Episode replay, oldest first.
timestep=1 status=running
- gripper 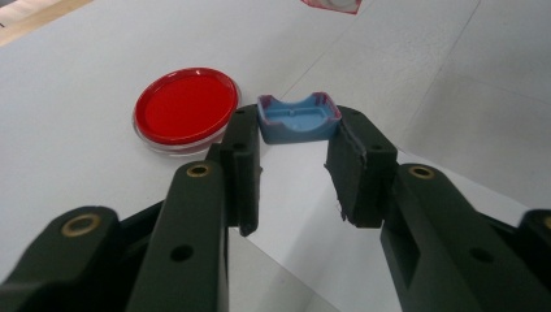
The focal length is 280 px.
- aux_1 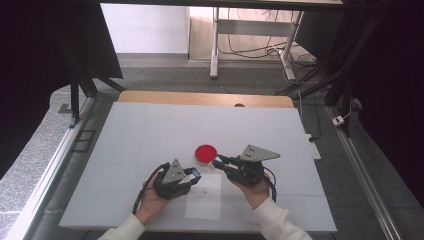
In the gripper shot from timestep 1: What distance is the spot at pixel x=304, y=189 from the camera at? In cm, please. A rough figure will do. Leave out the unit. 17
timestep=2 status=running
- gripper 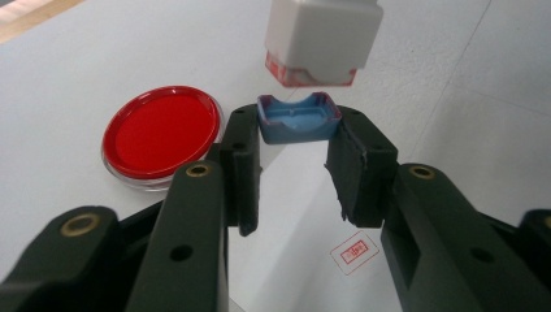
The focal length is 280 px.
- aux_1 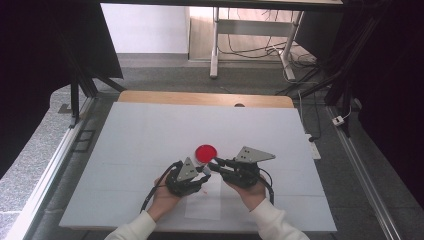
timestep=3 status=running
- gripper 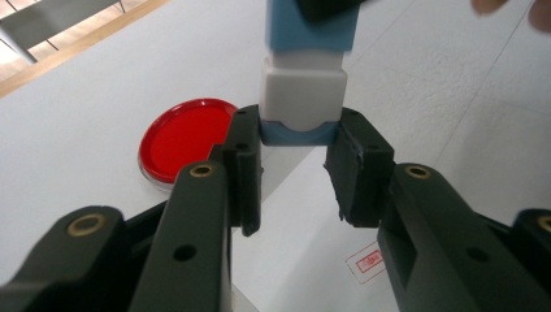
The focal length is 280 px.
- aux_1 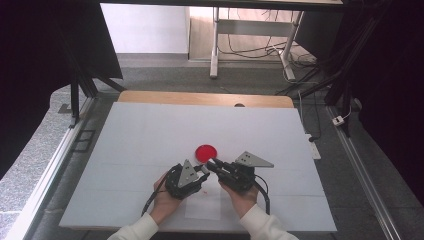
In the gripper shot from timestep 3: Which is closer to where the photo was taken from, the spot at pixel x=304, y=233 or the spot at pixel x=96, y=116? spot at pixel x=304, y=233
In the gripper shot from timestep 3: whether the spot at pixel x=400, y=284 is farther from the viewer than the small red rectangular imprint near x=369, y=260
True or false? false
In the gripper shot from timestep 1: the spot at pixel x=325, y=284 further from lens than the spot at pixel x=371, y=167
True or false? true
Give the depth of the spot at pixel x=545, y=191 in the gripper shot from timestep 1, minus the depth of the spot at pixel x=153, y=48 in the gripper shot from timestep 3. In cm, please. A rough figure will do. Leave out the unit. -15
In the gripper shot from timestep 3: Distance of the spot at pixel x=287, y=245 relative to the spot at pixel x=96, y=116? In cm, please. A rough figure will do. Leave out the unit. 21
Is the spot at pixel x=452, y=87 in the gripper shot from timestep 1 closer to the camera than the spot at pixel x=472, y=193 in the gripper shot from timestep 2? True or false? false
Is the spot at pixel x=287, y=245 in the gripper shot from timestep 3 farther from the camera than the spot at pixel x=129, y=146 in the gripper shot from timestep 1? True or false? false
